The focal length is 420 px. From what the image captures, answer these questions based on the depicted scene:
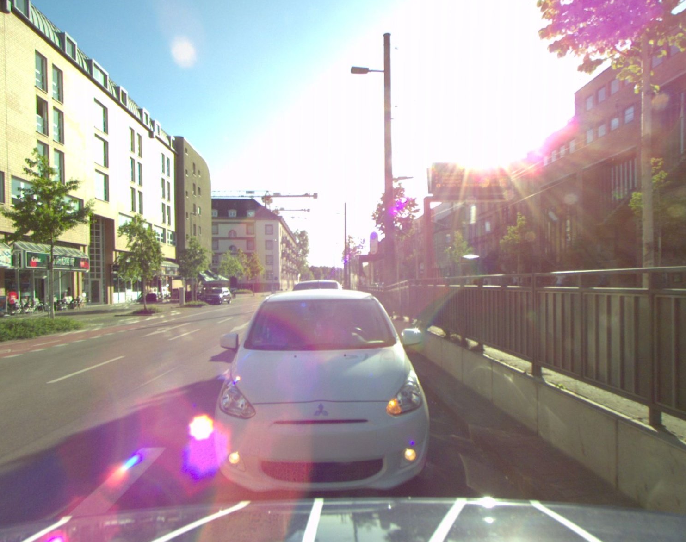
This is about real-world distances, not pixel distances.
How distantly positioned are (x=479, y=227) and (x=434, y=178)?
68941 mm

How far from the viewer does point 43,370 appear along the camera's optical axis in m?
8.78

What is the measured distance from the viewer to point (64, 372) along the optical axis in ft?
27.8

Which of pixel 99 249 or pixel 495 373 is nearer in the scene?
pixel 495 373

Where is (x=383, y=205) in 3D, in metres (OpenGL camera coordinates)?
(1.62, 2.67, -17.68)

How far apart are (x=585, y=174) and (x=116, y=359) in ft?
157

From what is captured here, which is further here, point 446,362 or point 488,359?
point 446,362

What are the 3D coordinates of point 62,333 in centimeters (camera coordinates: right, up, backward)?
(-1144, -257, -1643)

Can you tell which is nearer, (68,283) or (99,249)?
(68,283)

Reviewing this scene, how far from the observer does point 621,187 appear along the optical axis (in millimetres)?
41660

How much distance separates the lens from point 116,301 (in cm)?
3611

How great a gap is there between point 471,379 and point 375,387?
2522mm

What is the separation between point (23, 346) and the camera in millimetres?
13051

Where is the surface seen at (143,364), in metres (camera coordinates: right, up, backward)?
(-4.54, -2.12, -9.23)

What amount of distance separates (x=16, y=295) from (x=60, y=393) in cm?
2286

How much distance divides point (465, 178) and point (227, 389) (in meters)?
7.05

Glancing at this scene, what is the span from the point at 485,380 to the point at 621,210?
4550 cm

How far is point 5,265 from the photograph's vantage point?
21521mm

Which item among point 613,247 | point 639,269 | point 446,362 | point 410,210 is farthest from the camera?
point 613,247

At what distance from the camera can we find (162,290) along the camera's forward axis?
1929 inches

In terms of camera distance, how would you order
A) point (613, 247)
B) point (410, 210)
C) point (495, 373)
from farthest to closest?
point (613, 247) → point (410, 210) → point (495, 373)

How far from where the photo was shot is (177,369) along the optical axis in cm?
854

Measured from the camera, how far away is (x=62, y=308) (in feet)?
93.0
